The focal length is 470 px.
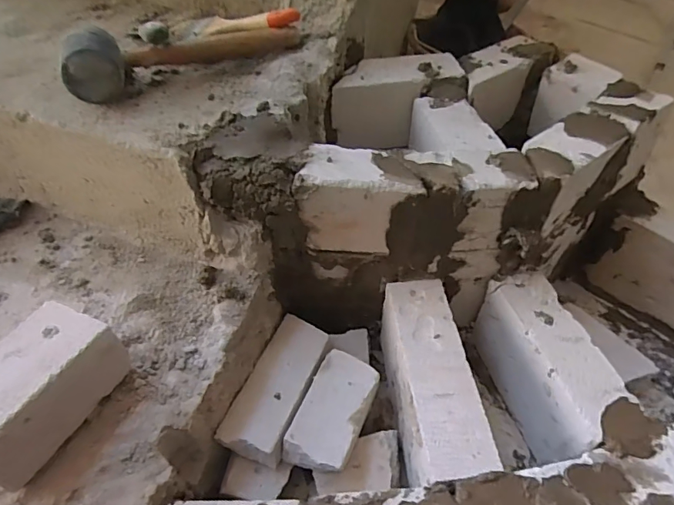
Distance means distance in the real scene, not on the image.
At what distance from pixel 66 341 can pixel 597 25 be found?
1.807 meters

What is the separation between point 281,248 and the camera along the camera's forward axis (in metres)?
0.588

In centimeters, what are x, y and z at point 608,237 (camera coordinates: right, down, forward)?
(43.5, -2.4, 74.8)

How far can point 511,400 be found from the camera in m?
0.654

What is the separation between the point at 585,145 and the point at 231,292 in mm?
470

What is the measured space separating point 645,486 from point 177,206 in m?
0.586

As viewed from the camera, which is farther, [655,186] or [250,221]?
[655,186]

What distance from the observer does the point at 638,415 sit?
51.3 cm

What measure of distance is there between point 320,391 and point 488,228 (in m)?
0.290

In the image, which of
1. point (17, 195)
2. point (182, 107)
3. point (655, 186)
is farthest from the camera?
point (655, 186)

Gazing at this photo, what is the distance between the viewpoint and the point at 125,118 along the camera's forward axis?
55.3 cm

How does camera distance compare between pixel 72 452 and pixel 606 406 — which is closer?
pixel 72 452

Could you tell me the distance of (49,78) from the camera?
0.605 metres

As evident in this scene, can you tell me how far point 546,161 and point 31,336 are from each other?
58.3 centimetres

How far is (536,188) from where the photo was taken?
0.535 metres

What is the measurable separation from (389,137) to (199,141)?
311 mm

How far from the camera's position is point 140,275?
61.0 cm

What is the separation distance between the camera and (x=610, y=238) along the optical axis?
2.454ft

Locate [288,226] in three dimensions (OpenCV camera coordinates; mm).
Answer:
(-59, -31, 562)

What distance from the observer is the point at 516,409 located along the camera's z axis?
64.6 centimetres

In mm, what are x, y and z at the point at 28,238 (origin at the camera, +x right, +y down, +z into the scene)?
(-425, -20, 643)

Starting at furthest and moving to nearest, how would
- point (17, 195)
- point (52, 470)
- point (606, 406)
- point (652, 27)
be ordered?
point (652, 27) → point (17, 195) → point (606, 406) → point (52, 470)

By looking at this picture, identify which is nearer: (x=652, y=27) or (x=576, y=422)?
(x=576, y=422)
